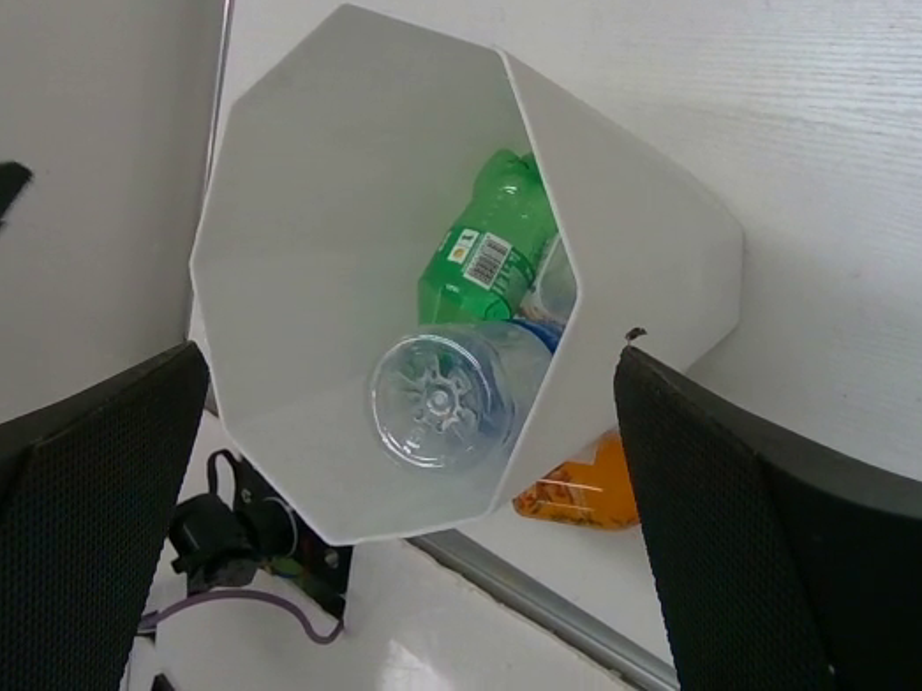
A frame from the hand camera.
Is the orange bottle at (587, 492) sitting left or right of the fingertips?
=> Right, as far as I can tell.
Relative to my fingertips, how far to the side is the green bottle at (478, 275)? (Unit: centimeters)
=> 2.8 cm to the right, approximately.
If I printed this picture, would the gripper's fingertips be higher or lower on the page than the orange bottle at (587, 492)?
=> In the picture, the gripper's fingertips appear higher than the orange bottle at (587, 492).
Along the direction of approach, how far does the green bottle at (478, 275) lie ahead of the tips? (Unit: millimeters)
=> 169 mm along the approach axis.
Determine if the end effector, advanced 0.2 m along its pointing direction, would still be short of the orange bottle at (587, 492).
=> no
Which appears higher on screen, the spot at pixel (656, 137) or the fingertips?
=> The spot at pixel (656, 137) is higher in the frame.
